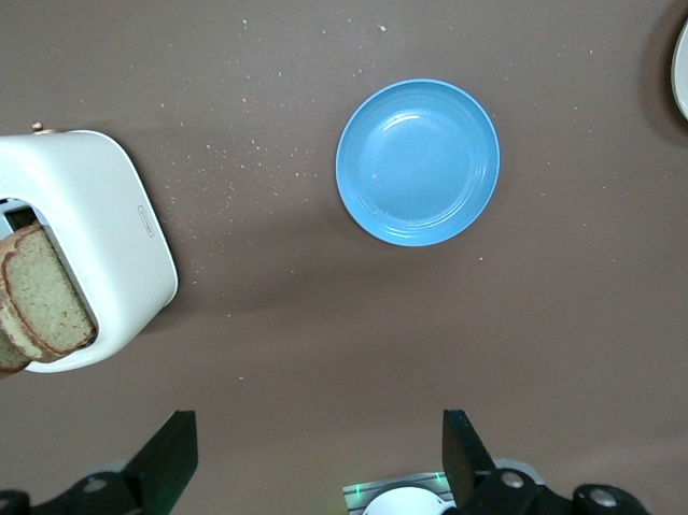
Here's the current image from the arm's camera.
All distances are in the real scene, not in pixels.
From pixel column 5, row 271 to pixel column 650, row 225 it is 28.5 in.
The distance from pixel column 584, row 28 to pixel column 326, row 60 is 12.0 in.
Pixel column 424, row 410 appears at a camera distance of 25.2 in.
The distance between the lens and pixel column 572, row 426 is 26.1 in.
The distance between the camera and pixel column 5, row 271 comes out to 12.4 in.
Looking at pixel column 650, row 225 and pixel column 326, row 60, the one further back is pixel column 650, row 225.
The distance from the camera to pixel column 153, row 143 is 19.7 in.
